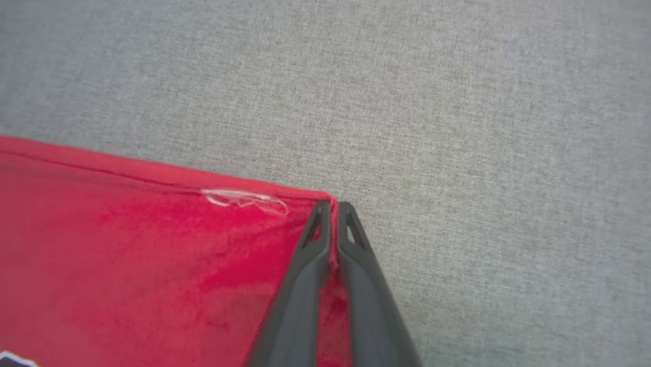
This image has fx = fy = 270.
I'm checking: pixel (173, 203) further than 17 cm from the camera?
No.
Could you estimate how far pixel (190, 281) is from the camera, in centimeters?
11.9 cm.
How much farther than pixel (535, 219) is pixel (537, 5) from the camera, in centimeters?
2.6 cm.
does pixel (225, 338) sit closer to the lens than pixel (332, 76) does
Yes.
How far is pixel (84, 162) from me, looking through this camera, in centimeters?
13.1 cm.
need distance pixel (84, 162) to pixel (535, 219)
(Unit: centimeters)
22.5 cm.
